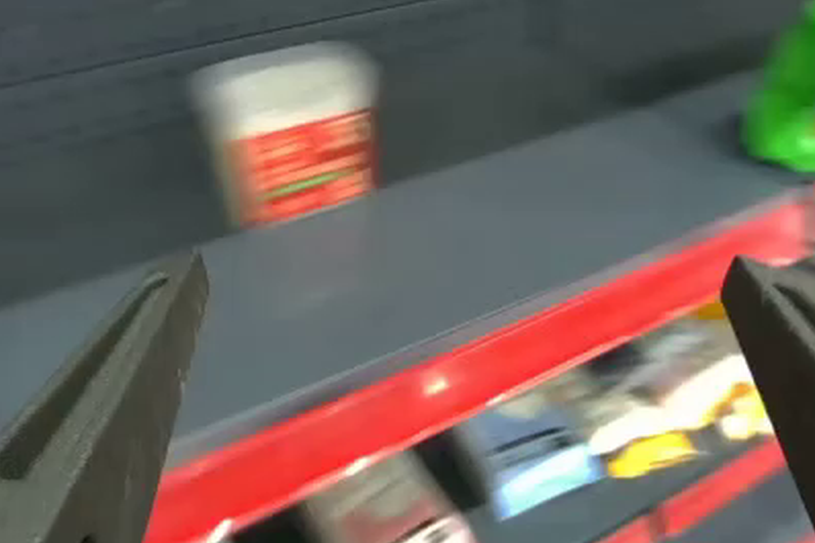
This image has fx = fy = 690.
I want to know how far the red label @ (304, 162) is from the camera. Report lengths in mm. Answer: roughly 377 mm
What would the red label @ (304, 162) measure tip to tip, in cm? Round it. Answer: roughly 8 cm
